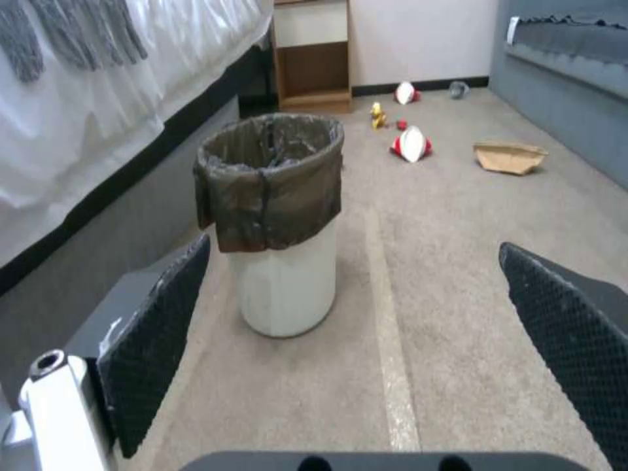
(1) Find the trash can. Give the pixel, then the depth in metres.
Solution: (x=286, y=288), 0.525 m
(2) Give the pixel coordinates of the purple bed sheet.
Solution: I don't see any purple bed sheet in this image.
